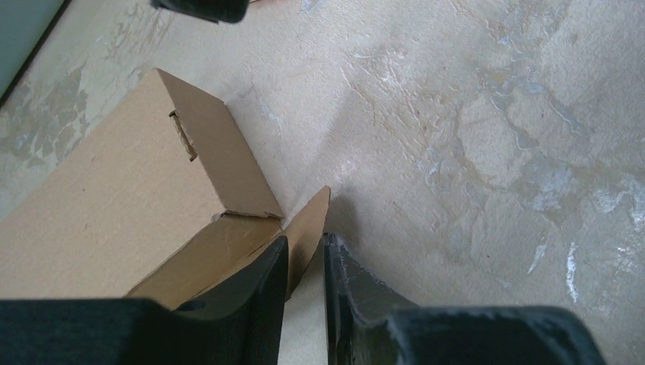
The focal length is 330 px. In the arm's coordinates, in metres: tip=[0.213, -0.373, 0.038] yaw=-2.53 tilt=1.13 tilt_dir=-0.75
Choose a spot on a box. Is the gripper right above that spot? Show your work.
Box: at (150, 216)
Spot straight below the gripper: (310, 238)
Offset right in the picture ≈ -0.066 m
Offset up in the picture ≈ 0.010 m
Picture right, in the arm's axes = (cos(yaw), sin(yaw)) = (cos(-2.53), sin(-2.53)) = (-0.819, -0.574)
Picture up, in the arm's axes = (-sin(yaw), cos(yaw)) = (0.574, -0.819)
Move = offset right * picture right + offset up * picture up = -0.066 * (-0.819, -0.574) + 0.010 * (0.574, -0.819) = (0.060, 0.030) m
Goal = tip + move = (0.213, -0.373) + (0.060, 0.030) = (0.273, -0.343) m
Length of the move = sqrt(0.060^2 + 0.030^2) = 0.067 m
Lined up (within 0.02 m)? 0.067 >= 0.02, so no
